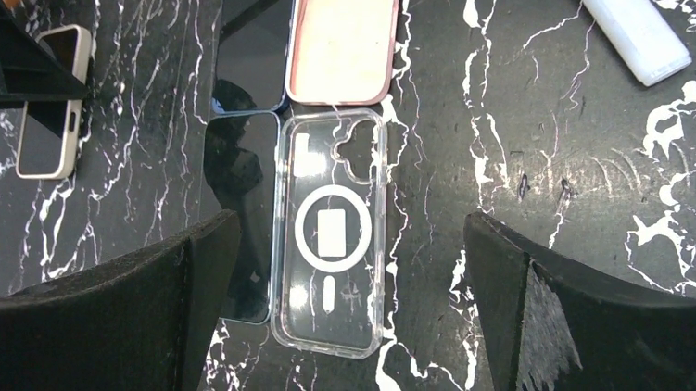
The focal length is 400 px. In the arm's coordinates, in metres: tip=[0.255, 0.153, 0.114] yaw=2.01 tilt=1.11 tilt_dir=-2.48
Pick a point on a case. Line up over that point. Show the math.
Case: pixel (330, 208)
Spot straight below the gripper: (425, 230)
Offset right in the picture ≈ -0.064 m
Offset up in the picture ≈ 0.017 m
Picture right, in the arm's axes = (cos(yaw), sin(yaw)) = (cos(2.01), sin(2.01)) = (-0.425, 0.905)
Picture up, in the arm's axes = (-sin(yaw), cos(yaw)) = (-0.905, -0.425)
Move = offset right · picture right + offset up · picture up = -0.064 · (-0.425, 0.905) + 0.017 · (-0.905, -0.425) = (0.012, -0.065) m
Goal = tip + move = (0.255, 0.153) + (0.012, -0.065) = (0.267, 0.088) m
Length of the move = √(0.012² + (-0.065)²) = 0.066 m
Lined up before the move (within 0.02 m)? 0.066 ≥ 0.02, so no
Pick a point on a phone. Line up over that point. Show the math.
Phone: pixel (51, 118)
Spot straight below the gripper: (425, 230)
Offset right in the picture ≈ -0.362 m
Offset up in the picture ≈ 0.117 m
Picture right, in the arm's axes = (cos(yaw), sin(yaw)) = (cos(2.01), sin(2.01)) = (-0.425, 0.905)
Picture up, in the arm's axes = (-sin(yaw), cos(yaw)) = (-0.905, -0.425)
Move = offset right · picture right + offset up · picture up = -0.362 · (-0.425, 0.905) + 0.117 · (-0.905, -0.425) = (0.048, -0.377) m
Goal = tip + move = (0.255, 0.153) + (0.048, -0.377) = (0.303, -0.224) m
Length of the move = √(0.048² + (-0.377)²) = 0.380 m
Lined up before the move (within 0.02 m)? 0.380 ≥ 0.02, so no
